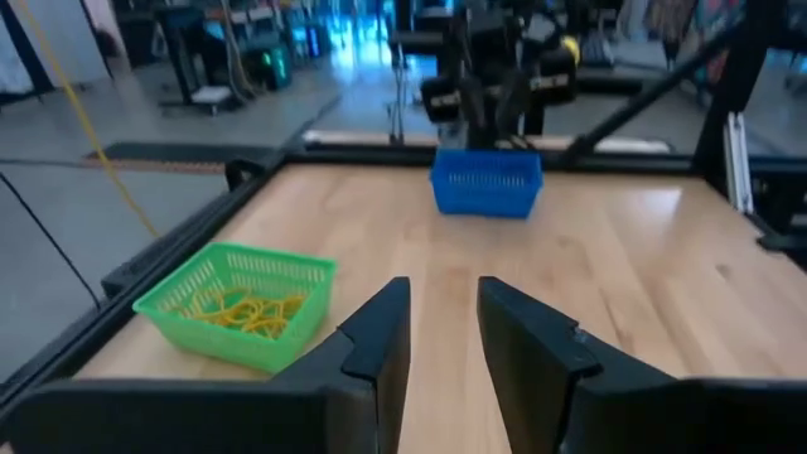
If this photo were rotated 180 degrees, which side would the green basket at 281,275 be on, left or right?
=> Right.
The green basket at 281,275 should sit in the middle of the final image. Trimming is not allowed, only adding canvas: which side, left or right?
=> Left.
